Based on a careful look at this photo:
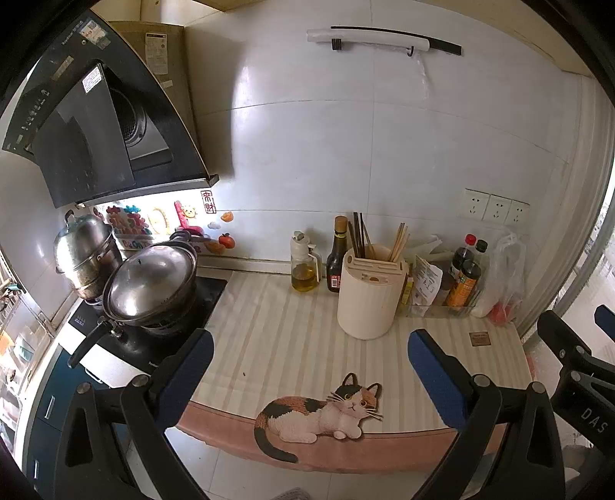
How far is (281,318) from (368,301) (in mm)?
260

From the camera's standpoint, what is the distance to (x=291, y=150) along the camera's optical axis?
51.6cm

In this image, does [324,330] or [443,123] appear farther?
[324,330]

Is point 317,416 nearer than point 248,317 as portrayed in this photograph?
Yes

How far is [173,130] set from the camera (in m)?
0.381

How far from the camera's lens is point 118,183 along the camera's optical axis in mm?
387

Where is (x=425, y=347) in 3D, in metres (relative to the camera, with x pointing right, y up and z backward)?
(0.053, -0.039, -0.096)

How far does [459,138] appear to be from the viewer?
418 mm

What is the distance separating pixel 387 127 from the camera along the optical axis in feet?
1.464

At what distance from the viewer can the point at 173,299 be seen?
0.504 metres

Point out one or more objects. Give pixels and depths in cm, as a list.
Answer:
- cat-print mat [323,414]: 42.6 cm

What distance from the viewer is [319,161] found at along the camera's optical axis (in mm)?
527

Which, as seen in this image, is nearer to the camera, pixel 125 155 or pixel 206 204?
pixel 125 155

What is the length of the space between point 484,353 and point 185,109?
998 mm

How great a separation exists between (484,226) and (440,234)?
0.147 metres

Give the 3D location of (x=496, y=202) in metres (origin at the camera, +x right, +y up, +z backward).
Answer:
(0.512, 0.167, -0.489)

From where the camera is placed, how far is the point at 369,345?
1.816ft

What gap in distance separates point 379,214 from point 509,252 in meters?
0.385
